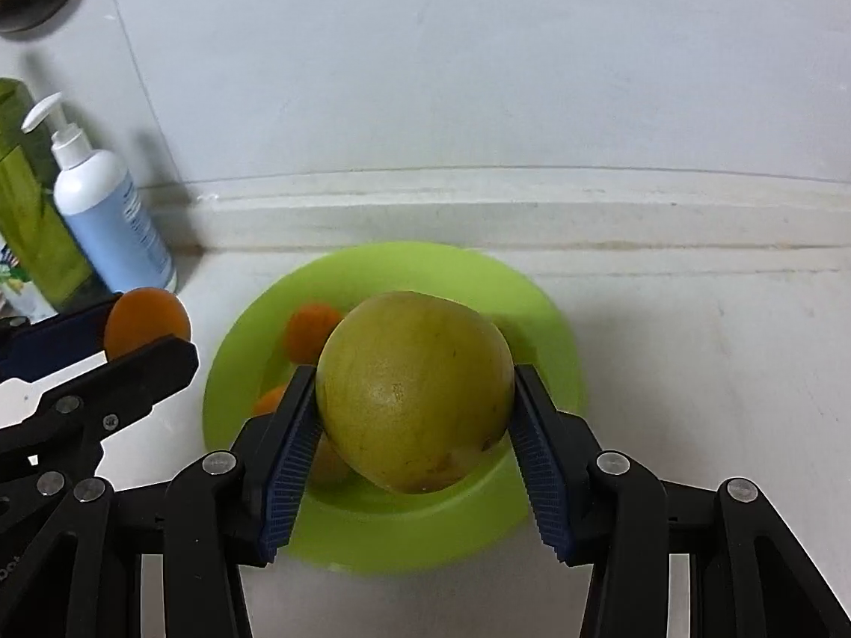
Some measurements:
If the arm drove the camera straight at either of the large yellow-green fruit located at (x=414, y=375) or the green bottle located at (x=53, y=277) at the same speed, which would leave more time to stop before impact? the green bottle
Seen from behind a backlit sign showing this photo, does the large yellow-green fruit located at (x=414, y=375) appear to the left or right of the soap bottle located at (x=99, y=203)? left
If this photo were rotated 180 degrees, which side would the soap bottle located at (x=99, y=203) be on, left or right? right
